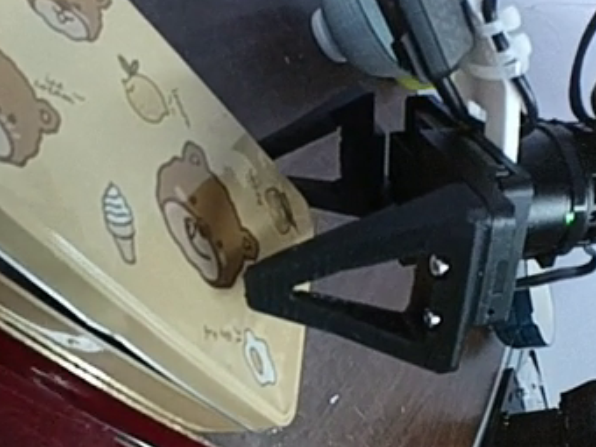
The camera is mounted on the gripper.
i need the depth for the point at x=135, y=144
Looks like 182 mm.

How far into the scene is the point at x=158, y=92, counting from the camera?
203 mm.

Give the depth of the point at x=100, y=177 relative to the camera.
It's 162 mm away.

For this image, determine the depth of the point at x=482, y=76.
208 mm from the camera.

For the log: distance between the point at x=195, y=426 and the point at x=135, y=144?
The distance is about 112 mm.

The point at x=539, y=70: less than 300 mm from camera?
nope

